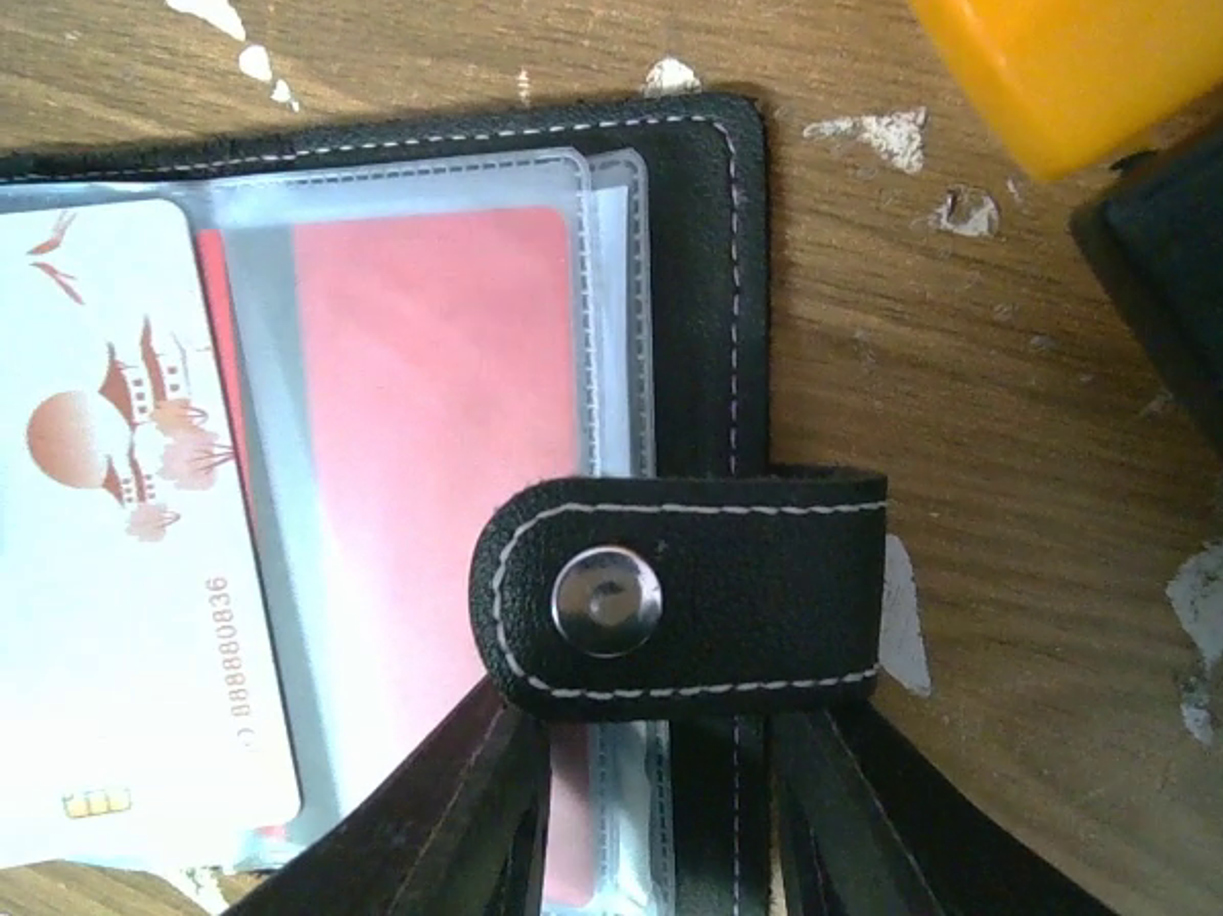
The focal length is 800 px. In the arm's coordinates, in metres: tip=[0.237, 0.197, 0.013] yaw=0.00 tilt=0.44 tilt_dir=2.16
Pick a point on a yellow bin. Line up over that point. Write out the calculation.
Yellow bin: at (1078, 37)
Going straight down, the gripper lands at: (662, 701)
Gap right in the picture ≈ 0.036 m
Gap up in the picture ≈ 0.061 m
Picture right, in the arm's axes = (cos(yaw), sin(yaw)) = (cos(0.00), sin(0.00)) = (1.000, 0.000)
Picture up, in the arm's axes = (-sin(yaw), cos(yaw)) = (0.000, 1.000)
Move = gap right × picture right + gap up × picture up = 0.036 × (1.000, 0.000) + 0.061 × (0.000, 1.000) = (0.036, 0.061) m
Target = tip + move = (0.237, 0.197) + (0.036, 0.061) = (0.273, 0.258) m
Distance to move = √(0.036² + 0.061²) = 0.071 m
Lined up before moving (within 0.02 m)? 0.071 ≥ 0.02, so no
